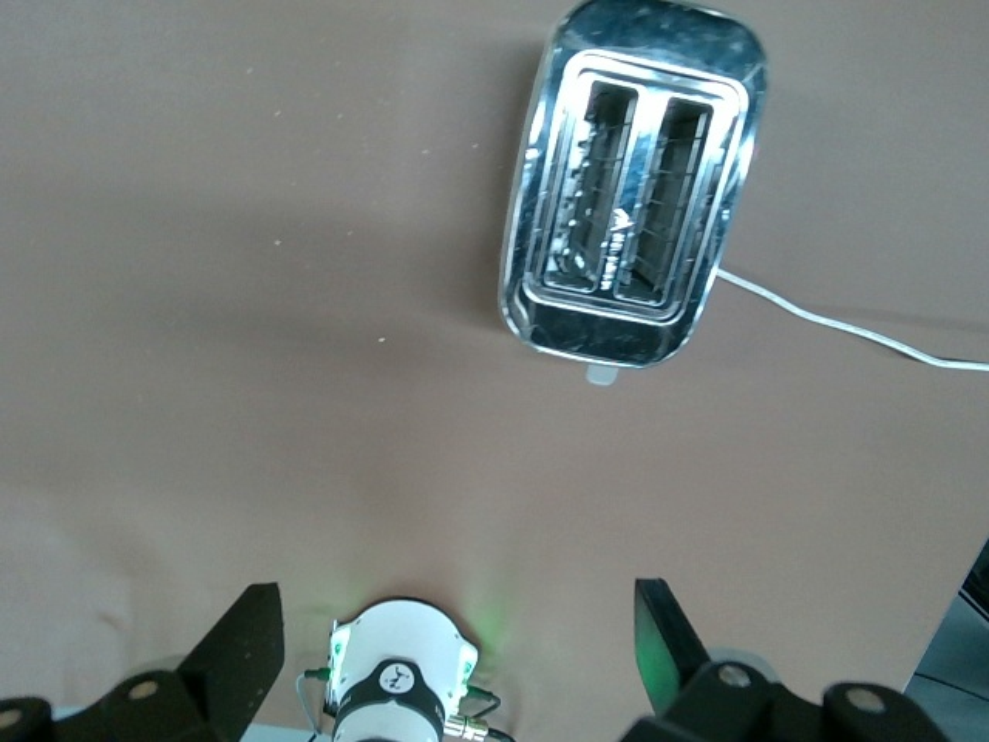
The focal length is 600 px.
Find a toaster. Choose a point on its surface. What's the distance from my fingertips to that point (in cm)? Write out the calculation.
Where the fingertips would meet: at (458, 591), depth: about 16.4 cm
Toaster: at (635, 187), depth: about 40.8 cm
Ahead = object depth - fingertip depth = 40.8 - 16.4 = 24.4 cm
Right of the fingertips: about 10.5 cm
Down from the fingertips: about -18.7 cm
Distance = sqrt(ahead^2 + right^2 + down^2) = sqrt(24.4^2 + 10.5^2 + (-18.7)^2) = 32.5 cm
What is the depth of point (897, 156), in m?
0.57
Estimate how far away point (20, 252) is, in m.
0.60
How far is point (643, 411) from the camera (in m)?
0.66
